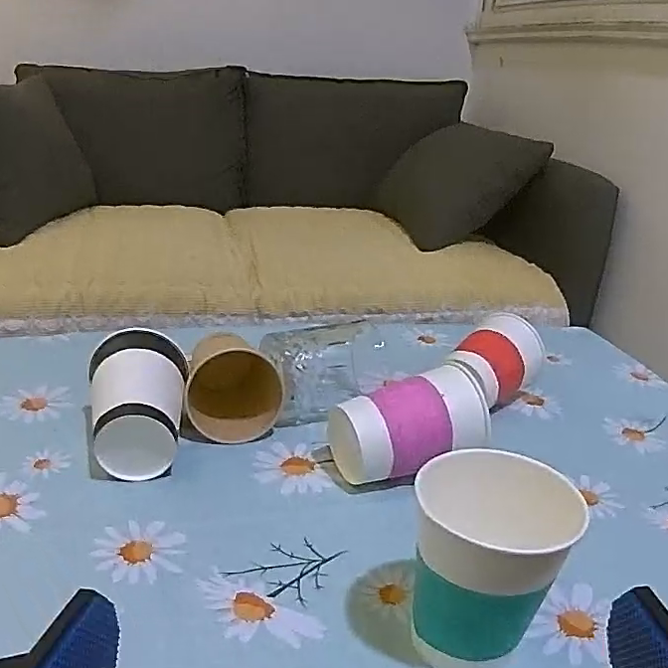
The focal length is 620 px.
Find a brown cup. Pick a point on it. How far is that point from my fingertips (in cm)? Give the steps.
Where the fingertips would meet: at (366, 585), depth ≈ 13.1 cm
Brown cup: at (234, 385), depth ≈ 43.8 cm
Forward = object depth - fingertip depth = 43.8 - 13.1 = 30.7 cm
Right of the fingertips ≈ -9.7 cm
Down from the fingertips ≈ -6.4 cm
Straight-line distance = sqrt(forward^2 + right^2 + down^2) = sqrt(30.7^2 + (-9.7)^2 + (-6.4)^2) = 32.8 cm
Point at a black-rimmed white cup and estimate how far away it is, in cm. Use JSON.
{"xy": [140, 367], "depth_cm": 38.5}
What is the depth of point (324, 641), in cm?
28.6
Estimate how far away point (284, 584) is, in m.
0.32
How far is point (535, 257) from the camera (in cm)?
115.9
